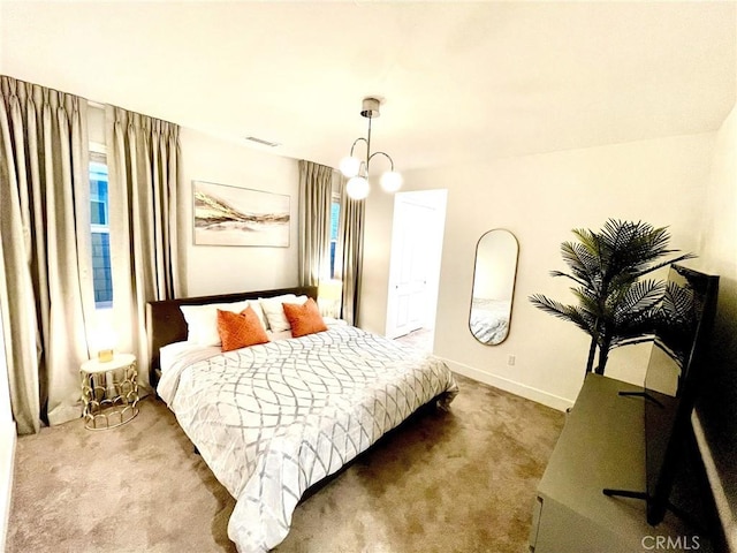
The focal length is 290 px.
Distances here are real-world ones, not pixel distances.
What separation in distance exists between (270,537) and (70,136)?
3.03m

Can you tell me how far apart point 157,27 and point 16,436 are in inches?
114

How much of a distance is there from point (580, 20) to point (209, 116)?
2.57 metres

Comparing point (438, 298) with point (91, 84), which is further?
point (438, 298)

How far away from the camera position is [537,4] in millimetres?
1139

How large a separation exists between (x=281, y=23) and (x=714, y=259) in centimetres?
265

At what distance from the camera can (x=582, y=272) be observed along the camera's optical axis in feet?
7.38

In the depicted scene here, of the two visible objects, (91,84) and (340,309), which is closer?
(91,84)

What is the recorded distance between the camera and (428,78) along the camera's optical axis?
168 cm

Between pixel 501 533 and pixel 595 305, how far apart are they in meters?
1.63

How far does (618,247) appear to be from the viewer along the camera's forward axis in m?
2.06

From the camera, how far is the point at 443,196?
4387 millimetres

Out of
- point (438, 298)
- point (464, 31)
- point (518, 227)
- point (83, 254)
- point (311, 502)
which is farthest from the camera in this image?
point (438, 298)

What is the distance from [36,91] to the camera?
2.02 meters

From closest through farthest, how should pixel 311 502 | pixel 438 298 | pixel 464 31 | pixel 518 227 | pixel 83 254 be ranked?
pixel 464 31 < pixel 311 502 < pixel 83 254 < pixel 518 227 < pixel 438 298

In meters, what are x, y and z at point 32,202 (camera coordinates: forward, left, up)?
(2.08, 2.42, 0.53)

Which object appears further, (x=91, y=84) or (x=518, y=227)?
(x=518, y=227)

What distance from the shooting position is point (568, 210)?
2744 millimetres

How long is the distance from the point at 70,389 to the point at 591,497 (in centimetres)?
345

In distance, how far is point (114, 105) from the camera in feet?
7.62

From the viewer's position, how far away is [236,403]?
5.63ft

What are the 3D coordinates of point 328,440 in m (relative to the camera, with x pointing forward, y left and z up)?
(1.63, 0.22, -0.92)

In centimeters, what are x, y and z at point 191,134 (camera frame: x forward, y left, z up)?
(288, 177, 142)
